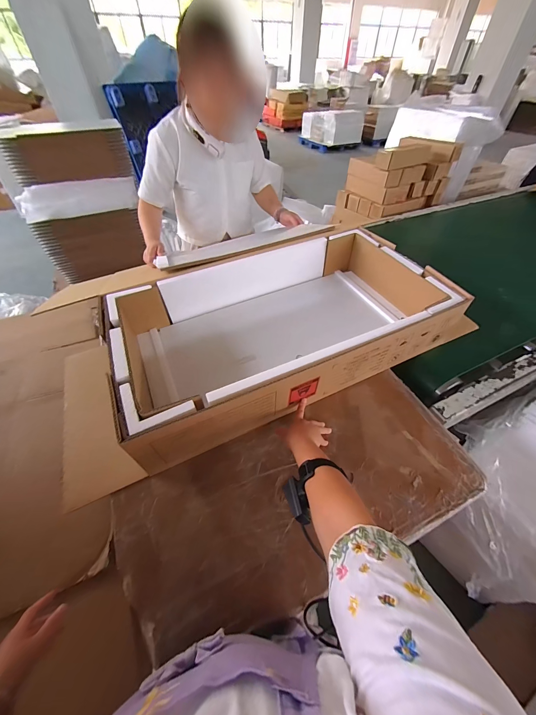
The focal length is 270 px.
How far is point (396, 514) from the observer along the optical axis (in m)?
0.546

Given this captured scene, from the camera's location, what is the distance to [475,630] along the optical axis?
0.976m

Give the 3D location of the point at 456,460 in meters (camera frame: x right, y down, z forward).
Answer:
(0.436, 0.237, 0.621)

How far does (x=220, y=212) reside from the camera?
1154 millimetres

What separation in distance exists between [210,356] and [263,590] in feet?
1.815

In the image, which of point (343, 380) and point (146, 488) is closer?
point (146, 488)

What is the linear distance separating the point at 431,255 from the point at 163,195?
218.2cm

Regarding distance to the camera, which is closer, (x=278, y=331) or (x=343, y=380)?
(x=343, y=380)

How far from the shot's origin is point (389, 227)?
2.341 metres

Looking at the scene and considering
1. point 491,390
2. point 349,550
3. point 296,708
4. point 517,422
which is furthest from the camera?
point 517,422

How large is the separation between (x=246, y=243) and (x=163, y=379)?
80.7cm

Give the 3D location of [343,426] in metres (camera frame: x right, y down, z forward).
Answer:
(0.189, 0.172, 0.669)

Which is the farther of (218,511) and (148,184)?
(148,184)

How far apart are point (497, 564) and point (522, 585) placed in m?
0.166

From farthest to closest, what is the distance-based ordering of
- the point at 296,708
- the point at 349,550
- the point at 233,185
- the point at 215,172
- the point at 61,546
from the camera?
1. the point at 233,185
2. the point at 215,172
3. the point at 61,546
4. the point at 349,550
5. the point at 296,708

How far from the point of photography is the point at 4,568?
1.847 feet

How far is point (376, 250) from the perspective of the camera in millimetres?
932

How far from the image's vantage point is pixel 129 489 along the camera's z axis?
57.2 cm

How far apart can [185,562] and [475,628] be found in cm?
119.6

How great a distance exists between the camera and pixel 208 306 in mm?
926

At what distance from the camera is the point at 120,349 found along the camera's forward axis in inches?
23.98

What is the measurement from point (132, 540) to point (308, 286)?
0.896m

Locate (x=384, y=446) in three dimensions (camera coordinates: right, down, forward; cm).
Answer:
(27.3, 20.9, 62.8)
